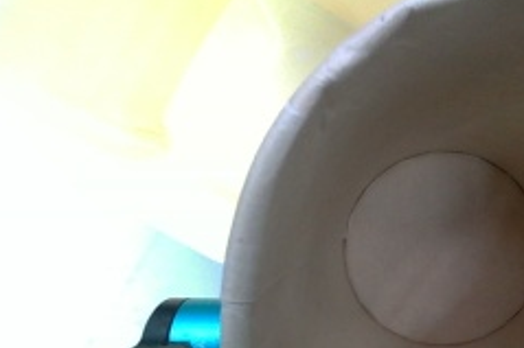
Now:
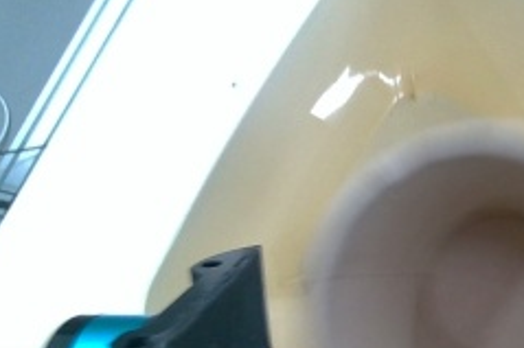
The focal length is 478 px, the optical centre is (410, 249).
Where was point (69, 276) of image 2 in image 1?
out of view
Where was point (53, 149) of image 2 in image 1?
out of view
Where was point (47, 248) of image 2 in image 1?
out of view
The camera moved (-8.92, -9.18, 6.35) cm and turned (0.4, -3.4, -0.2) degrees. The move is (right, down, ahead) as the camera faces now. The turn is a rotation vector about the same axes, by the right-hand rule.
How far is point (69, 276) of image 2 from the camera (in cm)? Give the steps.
Match in image 1: out of view, so can't triangulate
Depth ~ 29.6 cm
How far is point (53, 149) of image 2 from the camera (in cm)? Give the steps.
Match in image 1: out of view, so can't triangulate
Depth ~ 30.0 cm
